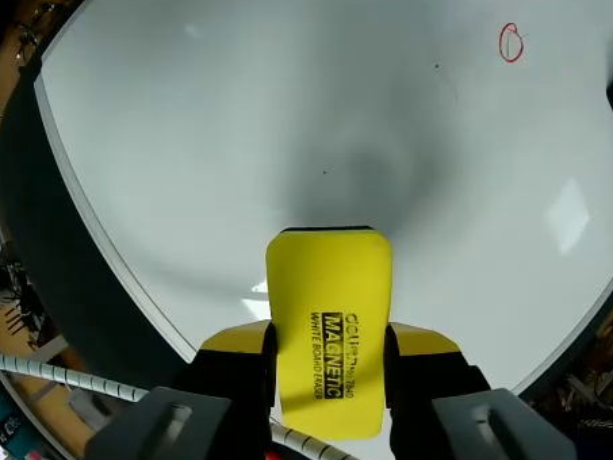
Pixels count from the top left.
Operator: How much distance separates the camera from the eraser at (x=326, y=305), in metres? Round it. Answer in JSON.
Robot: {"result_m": 0.10}
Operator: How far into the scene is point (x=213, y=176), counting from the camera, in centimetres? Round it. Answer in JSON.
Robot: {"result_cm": 17}
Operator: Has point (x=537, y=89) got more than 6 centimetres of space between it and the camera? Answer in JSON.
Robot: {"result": true}
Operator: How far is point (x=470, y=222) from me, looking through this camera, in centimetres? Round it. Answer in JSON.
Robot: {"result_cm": 17}
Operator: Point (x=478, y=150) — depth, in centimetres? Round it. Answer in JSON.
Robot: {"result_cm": 16}
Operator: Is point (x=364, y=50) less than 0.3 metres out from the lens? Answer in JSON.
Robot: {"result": true}
